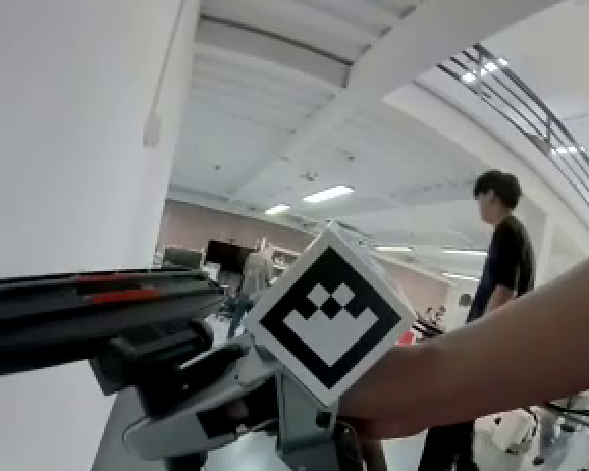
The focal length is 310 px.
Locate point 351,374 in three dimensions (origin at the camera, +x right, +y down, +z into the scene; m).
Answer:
(0.031, 0.066, 0.146)

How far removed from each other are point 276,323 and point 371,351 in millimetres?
50

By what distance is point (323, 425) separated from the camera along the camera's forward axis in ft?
0.511

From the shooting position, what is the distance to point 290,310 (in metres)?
0.151

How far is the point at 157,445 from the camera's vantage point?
0.146 m

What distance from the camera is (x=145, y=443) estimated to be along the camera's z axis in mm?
146

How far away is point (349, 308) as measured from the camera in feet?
0.499

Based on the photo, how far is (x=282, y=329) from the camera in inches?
5.86

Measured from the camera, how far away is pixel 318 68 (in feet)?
7.315

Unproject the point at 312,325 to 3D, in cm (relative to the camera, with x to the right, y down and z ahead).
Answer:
(1.0, 4.3, 15.0)

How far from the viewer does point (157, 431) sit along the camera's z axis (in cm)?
14.7

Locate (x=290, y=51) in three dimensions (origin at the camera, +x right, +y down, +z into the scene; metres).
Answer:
(0.030, -1.259, 2.147)

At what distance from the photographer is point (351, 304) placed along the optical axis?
153 mm
